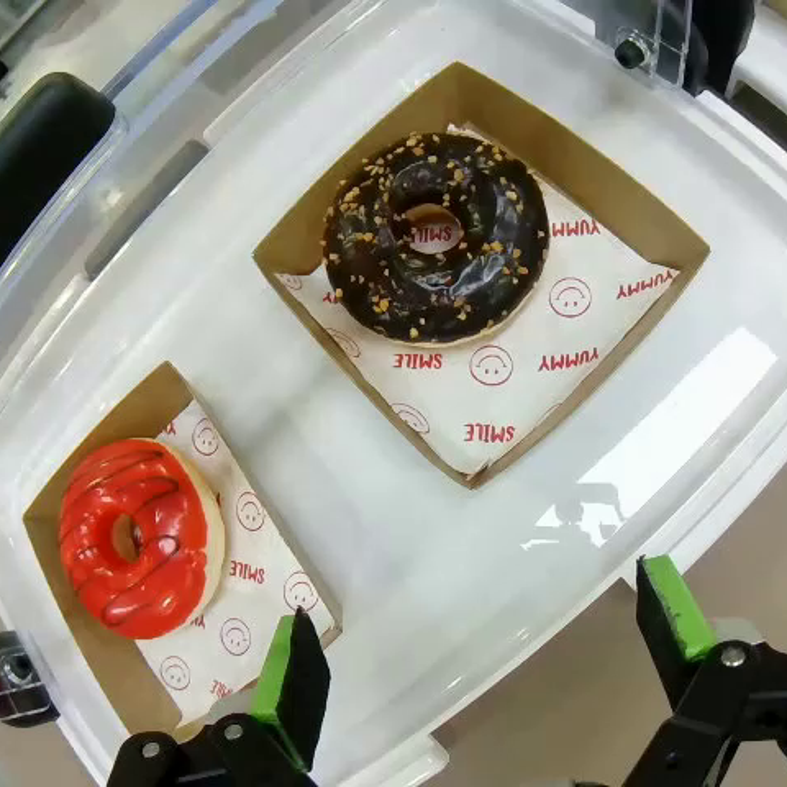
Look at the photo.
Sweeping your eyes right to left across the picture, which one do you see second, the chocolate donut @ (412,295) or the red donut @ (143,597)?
the red donut
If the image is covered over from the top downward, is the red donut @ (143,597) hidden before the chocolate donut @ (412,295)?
no
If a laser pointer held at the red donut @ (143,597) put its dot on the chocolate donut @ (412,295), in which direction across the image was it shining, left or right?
right
